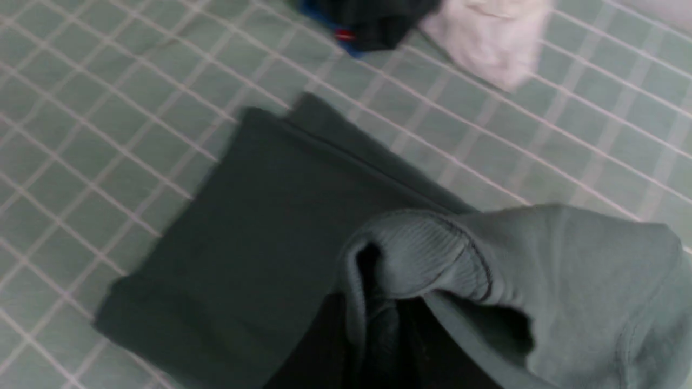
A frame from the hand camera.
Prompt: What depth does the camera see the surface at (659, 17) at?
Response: roughly 18.1 inches

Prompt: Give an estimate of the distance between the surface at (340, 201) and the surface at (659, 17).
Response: roughly 13.8 inches

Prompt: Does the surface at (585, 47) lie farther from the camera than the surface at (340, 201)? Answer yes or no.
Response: yes

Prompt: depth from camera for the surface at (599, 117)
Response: roughly 16.5 inches

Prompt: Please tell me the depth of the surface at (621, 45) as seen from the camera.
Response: roughly 17.6 inches

